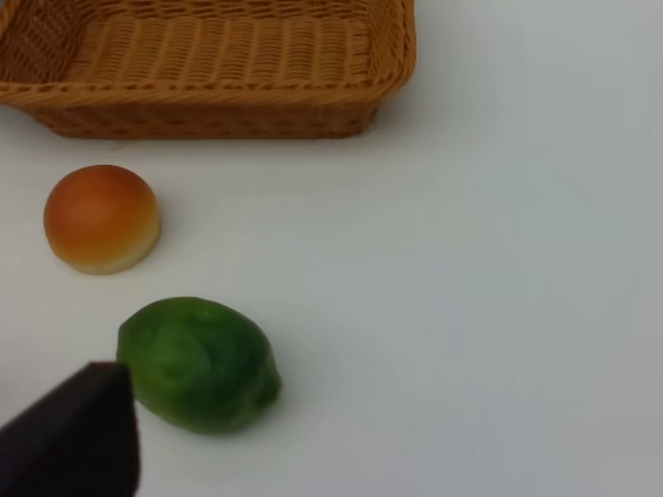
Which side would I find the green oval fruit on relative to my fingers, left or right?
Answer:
The green oval fruit? left.
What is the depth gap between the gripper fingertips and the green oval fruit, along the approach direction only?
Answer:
Estimated 200 millimeters.
